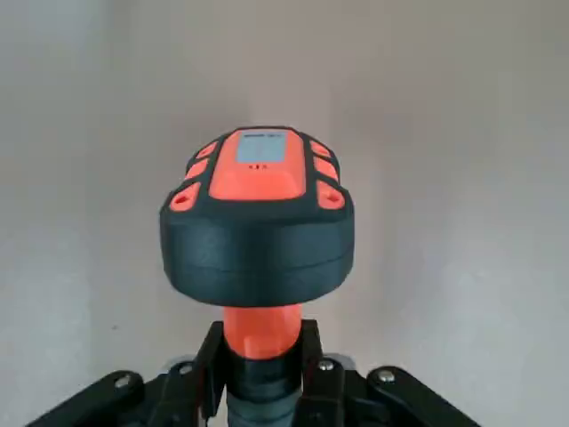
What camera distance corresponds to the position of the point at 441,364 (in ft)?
0.884

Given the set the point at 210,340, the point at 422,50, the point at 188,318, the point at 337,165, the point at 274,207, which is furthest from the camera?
the point at 188,318

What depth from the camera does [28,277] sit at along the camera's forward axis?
0.922 feet

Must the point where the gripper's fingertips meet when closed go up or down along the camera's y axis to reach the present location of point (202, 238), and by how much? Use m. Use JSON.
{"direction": "up", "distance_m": 0.047}

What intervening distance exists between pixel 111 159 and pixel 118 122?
0.030m

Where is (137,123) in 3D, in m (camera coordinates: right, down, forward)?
(-0.116, -0.072, 0.268)

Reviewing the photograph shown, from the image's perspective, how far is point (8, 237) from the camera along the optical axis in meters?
0.280

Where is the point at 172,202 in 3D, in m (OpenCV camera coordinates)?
(-0.039, -0.004, 0.119)

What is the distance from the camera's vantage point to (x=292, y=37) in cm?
25.7

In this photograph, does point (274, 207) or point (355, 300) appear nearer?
point (274, 207)

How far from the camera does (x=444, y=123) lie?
257mm

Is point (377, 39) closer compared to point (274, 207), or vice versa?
point (274, 207)

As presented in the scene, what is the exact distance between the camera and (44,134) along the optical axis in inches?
10.71

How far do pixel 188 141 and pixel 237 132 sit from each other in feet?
0.380

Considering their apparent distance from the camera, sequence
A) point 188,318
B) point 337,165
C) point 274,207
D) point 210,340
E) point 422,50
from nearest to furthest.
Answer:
point 274,207, point 210,340, point 337,165, point 422,50, point 188,318

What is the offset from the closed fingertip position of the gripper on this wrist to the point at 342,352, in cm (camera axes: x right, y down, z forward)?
(5.4, 5.5, 11.7)

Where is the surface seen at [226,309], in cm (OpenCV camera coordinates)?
(-2.1, 3.4, 12.4)

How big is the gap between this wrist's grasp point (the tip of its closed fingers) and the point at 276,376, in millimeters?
30

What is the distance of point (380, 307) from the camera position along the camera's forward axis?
0.881ft

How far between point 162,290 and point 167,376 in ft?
0.600

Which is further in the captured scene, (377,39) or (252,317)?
(377,39)

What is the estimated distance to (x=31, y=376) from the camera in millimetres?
287

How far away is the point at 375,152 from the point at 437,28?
0.330 ft

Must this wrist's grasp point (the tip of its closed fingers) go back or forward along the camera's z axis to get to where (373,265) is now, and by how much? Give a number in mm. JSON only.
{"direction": "forward", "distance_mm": 111}

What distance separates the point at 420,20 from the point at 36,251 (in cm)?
35.1

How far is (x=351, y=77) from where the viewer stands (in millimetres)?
257

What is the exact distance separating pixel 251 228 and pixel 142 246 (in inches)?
7.95
